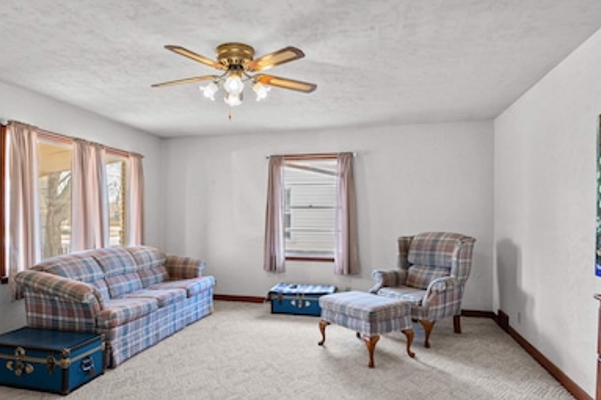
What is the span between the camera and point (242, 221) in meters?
6.62

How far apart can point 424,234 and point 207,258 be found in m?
3.33

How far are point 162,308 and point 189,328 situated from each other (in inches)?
24.4

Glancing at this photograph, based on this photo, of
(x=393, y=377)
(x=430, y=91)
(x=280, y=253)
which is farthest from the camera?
(x=280, y=253)

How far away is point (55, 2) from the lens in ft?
8.21

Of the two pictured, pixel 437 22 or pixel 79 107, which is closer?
pixel 437 22

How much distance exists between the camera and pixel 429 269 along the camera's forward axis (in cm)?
523

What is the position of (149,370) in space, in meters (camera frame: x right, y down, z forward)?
(-1.31, 1.48, 3.47)

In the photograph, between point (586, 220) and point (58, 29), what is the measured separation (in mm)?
3887

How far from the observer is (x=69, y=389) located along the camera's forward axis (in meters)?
2.98

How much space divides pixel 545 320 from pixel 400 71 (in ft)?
8.28

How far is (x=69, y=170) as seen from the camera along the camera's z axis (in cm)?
479

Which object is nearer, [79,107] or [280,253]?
[79,107]

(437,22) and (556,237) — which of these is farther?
(556,237)

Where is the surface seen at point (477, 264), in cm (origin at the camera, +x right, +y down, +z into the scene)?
(236, 89, 588)

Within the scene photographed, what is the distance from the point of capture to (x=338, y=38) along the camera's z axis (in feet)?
10.3

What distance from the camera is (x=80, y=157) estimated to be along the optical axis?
15.9ft

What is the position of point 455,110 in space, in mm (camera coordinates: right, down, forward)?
(1839, -1055, 5358)

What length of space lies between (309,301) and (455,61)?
3330 millimetres

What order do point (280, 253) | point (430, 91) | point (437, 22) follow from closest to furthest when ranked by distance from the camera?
point (437, 22), point (430, 91), point (280, 253)

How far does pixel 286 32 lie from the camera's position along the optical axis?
295cm

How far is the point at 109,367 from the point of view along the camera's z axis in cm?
348

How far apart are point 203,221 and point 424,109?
3673 mm
